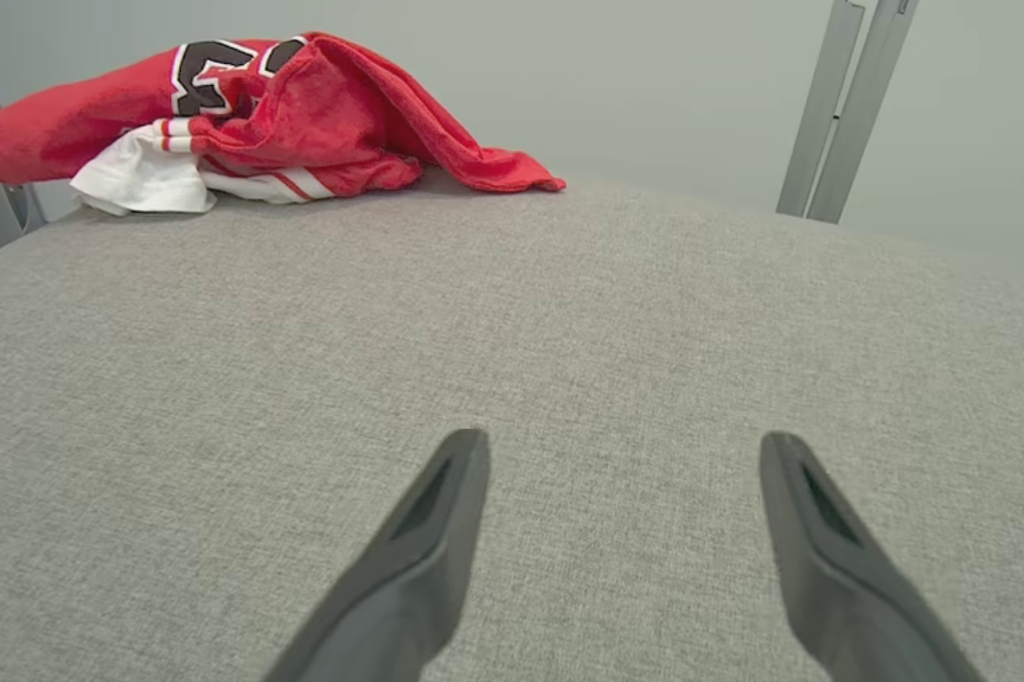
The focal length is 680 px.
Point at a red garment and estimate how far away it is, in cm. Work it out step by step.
Location: (298, 103)
Edge pixels: (263, 170), (268, 41)
Size in the image = sqrt((268 - 263)^2 + (170 - 41)^2) = 129 px
True size ≈ 6.9 cm
Distance = focal length * true size / size in the image = 680 * 6.9 / 129 = 36.4 cm
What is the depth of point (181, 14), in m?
0.74
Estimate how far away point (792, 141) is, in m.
0.73
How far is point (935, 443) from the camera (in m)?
0.26
